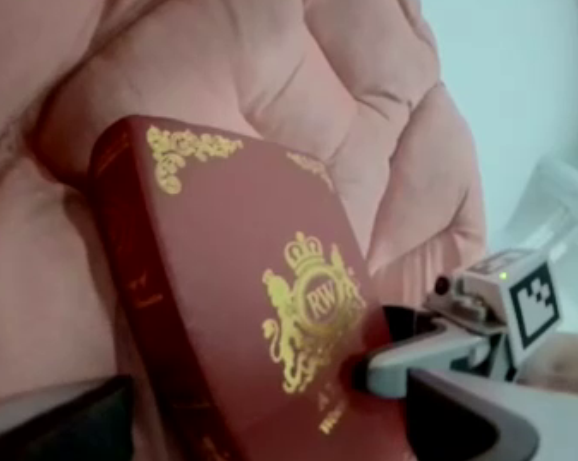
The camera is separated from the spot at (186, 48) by 5.7 inches.
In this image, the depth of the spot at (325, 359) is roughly 5.0 inches.
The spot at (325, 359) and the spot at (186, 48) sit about 8.1 inches from each other.
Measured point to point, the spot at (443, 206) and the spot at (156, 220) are 16.1 inches apart.
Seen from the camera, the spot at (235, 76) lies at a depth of 7.4 inches.
